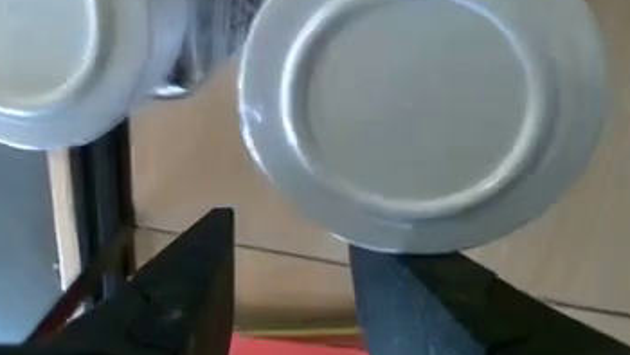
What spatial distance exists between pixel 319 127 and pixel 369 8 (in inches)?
0.63

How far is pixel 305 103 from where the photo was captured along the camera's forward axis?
0.237ft

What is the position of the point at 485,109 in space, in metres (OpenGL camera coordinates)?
(0.020, 0.008, -0.071)

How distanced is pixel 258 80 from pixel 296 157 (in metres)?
0.011

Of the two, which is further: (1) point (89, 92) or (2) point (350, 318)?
(2) point (350, 318)

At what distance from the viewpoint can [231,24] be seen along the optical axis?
0.115 metres

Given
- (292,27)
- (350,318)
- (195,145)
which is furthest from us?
(350,318)

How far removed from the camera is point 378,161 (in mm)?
75

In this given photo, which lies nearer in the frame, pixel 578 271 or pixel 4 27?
pixel 4 27

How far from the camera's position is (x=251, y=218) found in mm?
210

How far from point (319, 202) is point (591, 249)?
148 millimetres

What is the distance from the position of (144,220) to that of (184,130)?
0.142 feet

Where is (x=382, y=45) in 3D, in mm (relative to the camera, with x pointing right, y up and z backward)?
(8, 15, -68)

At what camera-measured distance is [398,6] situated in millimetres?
66

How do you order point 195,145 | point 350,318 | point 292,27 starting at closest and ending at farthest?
point 292,27, point 195,145, point 350,318

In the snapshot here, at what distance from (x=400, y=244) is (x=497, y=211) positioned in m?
0.013

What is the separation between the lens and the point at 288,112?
7.2cm

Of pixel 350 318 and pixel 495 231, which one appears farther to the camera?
pixel 350 318

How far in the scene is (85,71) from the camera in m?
0.075

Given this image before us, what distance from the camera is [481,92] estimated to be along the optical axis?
7.0 centimetres

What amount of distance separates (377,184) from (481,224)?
1.4 cm

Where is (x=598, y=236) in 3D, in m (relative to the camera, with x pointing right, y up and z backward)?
(0.087, -0.018, -0.195)

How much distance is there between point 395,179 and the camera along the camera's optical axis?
0.076 metres
